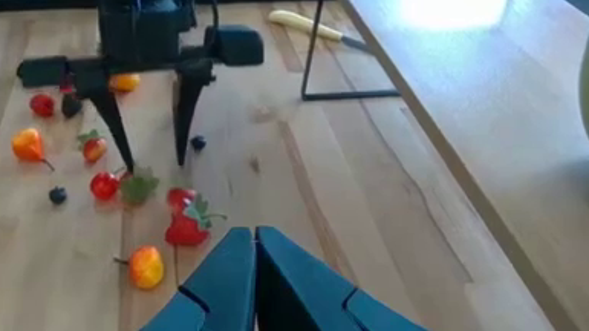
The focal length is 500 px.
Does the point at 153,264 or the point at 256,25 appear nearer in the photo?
the point at 153,264

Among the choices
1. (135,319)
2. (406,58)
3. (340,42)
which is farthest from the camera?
(340,42)

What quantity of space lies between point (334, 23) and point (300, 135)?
0.880 feet

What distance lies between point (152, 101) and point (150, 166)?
0.360 feet

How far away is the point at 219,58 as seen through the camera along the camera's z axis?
1.261 ft

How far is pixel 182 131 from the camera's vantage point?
40.1cm

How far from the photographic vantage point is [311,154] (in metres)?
0.506

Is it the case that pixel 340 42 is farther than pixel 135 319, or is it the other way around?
pixel 340 42

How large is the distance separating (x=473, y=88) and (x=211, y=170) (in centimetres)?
23.6

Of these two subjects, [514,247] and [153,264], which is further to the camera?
[153,264]

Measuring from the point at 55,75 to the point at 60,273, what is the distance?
15.1cm

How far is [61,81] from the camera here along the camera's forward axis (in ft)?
1.126

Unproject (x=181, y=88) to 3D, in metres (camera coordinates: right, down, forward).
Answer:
(-0.090, -0.061, 0.384)

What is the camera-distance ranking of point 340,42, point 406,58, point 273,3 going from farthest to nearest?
point 273,3
point 340,42
point 406,58

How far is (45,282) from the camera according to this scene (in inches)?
13.91

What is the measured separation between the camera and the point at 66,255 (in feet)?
1.227

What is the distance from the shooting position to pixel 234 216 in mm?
430

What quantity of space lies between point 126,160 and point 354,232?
0.201 meters

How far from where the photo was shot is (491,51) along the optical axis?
392mm

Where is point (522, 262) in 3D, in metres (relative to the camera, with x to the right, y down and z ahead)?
(0.100, 0.044, 0.241)

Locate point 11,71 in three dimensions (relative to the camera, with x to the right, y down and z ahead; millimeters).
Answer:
(-343, -115, 557)

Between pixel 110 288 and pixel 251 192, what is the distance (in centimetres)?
15.5

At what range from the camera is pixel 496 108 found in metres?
0.332
